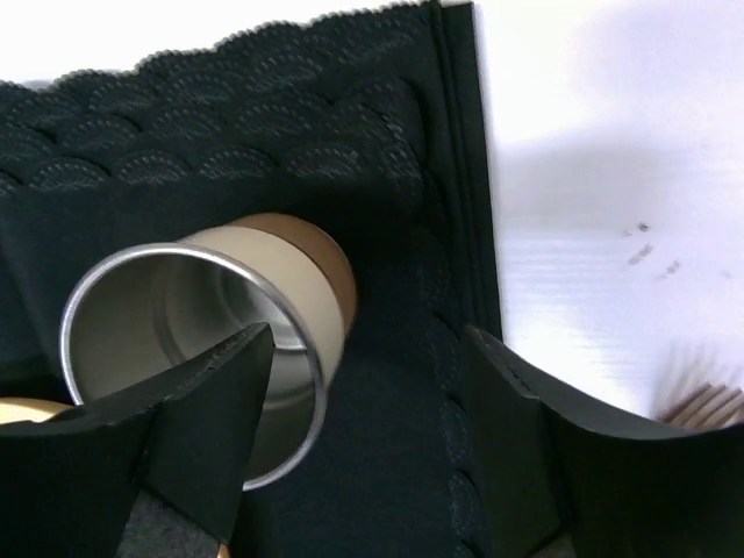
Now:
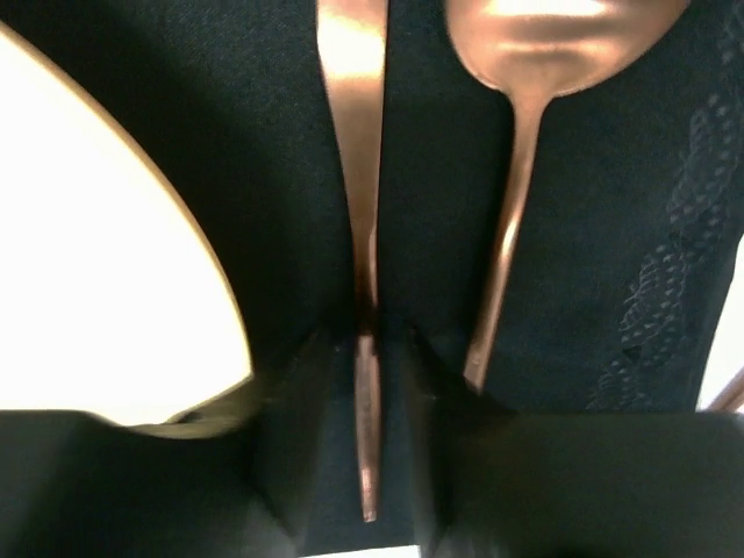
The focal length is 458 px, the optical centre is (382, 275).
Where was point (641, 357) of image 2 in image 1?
out of view
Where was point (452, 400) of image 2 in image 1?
on the gripper
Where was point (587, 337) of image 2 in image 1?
out of view
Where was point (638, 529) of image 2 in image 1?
on the gripper
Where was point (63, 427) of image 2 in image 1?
on the gripper
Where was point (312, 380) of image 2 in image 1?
on the gripper
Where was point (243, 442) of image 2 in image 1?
on the gripper
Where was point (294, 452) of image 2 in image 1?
on the gripper
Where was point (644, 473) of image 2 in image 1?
on the gripper
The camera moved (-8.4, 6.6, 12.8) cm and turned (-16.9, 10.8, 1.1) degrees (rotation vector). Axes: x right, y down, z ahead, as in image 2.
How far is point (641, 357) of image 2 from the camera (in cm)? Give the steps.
Same point in image 1: out of view, so can't triangulate
Estimated depth ≈ 14.8 cm
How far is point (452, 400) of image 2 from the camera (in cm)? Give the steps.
Same point in image 1: it moves with the camera, so can't triangulate
Estimated depth ≈ 8.4 cm
